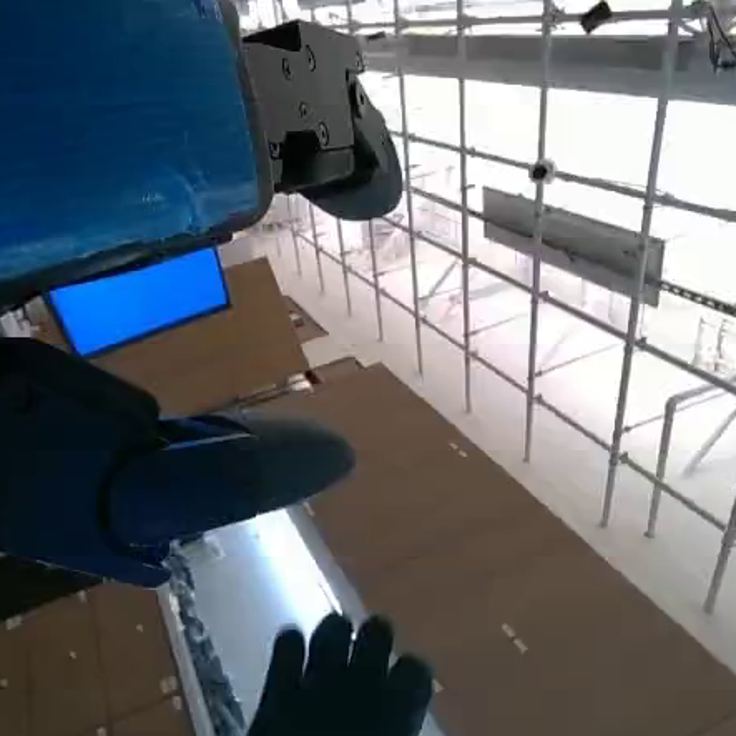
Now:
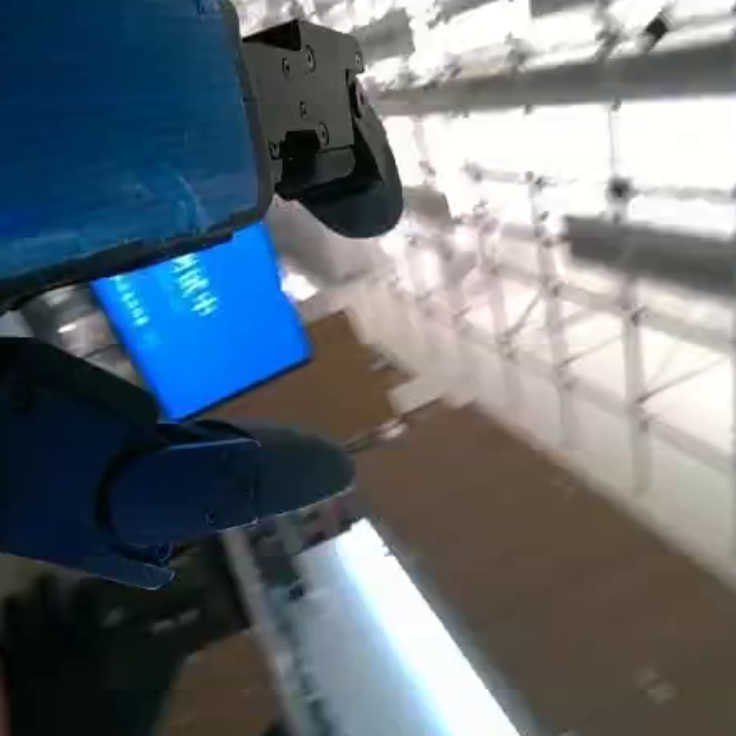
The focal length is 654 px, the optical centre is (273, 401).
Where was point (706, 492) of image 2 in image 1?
[585, 466]
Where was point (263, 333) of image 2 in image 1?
[185, 275]
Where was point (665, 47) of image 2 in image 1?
[605, 32]
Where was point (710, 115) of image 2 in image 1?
[632, 109]
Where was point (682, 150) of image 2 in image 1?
[603, 139]
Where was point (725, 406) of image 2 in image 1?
[611, 387]
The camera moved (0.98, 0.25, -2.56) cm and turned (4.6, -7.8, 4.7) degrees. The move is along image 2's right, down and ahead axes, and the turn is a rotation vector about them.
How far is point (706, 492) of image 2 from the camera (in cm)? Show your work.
In image 1: (585, 466)
Lens distortion: small
Corrected for the turn = (585, 466) rotated by (-4.6, 7.8, -4.7) degrees = (714, 495)
Parallax in x = 714 − 706 = 8 px, too small to triangulate
Estimated depth ≈ 331.4 cm
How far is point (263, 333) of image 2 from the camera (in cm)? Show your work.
In image 1: (185, 275)
Lens distortion: small
Corrected for the turn = (185, 275) rotated by (-4.6, 7.8, -4.7) degrees = (267, 334)
Parallax in x = 267 − 263 = 4 px, too small to triangulate
Estimated depth ≈ 152.2 cm
